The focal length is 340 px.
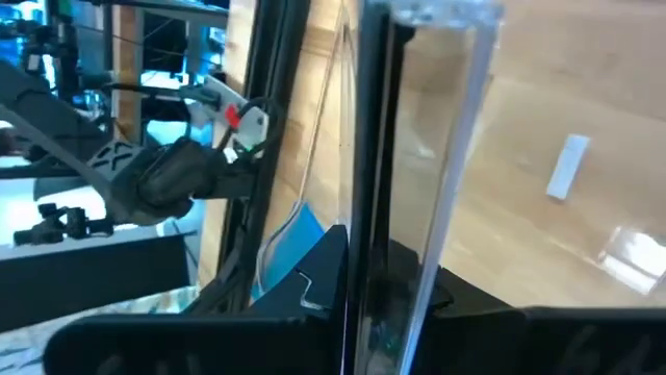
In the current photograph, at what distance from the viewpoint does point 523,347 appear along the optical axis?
3.5 centimetres

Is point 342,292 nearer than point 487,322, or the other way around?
point 487,322

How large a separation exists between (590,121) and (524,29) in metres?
0.063

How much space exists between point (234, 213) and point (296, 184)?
4.69 inches

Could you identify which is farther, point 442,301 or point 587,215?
point 587,215

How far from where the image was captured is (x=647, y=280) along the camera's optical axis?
155 mm

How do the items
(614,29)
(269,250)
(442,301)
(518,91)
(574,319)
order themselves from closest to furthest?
(574,319)
(442,301)
(614,29)
(518,91)
(269,250)

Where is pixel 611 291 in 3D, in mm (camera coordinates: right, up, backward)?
(139, -51, -166)

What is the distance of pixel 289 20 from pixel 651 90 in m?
0.300

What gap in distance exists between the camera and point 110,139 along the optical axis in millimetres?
333

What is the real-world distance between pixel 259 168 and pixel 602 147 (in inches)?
12.74

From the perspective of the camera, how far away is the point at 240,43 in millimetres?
417

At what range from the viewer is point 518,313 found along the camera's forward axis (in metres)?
0.036

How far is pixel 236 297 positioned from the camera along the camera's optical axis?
1.501 ft

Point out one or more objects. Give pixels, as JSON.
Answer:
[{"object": "dark jewel case", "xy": [417, 156]}]

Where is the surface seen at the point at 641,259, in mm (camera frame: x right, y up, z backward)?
(145, -33, -156)

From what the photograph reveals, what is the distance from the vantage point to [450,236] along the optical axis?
0.234m

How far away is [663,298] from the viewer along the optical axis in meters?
0.152
